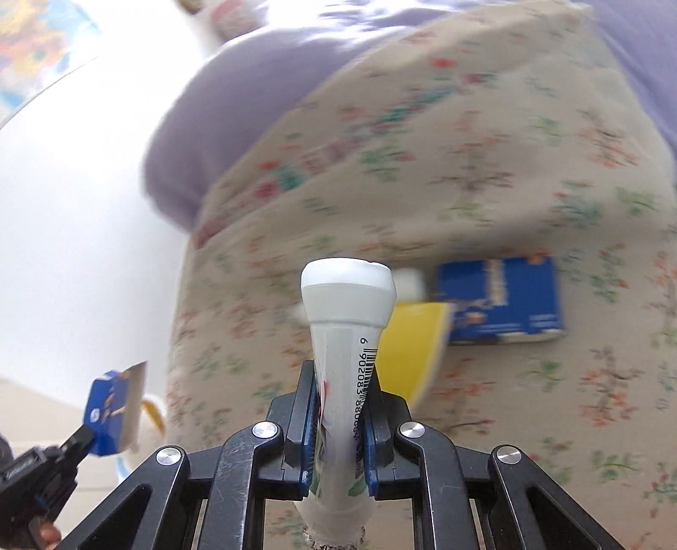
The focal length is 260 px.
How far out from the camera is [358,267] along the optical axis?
0.291 ft

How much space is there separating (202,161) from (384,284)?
0.198 m

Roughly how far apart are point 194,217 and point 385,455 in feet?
0.891

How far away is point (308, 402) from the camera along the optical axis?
8.6cm

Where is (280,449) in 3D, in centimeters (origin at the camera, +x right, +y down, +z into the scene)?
(-1.8, 5.0, 6.9)

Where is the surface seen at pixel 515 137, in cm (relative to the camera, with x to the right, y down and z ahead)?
(12.7, -10.7, 14.5)

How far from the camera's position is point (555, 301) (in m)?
0.152

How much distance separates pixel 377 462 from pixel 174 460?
0.058m

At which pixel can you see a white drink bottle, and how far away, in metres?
(345, 322), 0.086 metres

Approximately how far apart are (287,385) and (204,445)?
153 millimetres

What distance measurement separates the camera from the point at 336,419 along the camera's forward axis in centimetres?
8.5

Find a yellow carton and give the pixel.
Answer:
(408,347)

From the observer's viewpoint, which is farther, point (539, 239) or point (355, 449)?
point (539, 239)

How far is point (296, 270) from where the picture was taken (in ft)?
0.773

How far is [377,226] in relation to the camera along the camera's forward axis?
0.646ft

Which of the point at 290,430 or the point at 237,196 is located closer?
the point at 290,430

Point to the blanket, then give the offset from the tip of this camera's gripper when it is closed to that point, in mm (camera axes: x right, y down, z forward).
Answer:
[466,169], offset (88, -118, 38)

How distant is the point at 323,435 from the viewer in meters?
0.085

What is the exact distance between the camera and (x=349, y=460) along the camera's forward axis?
0.084m

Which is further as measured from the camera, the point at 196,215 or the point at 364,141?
the point at 196,215
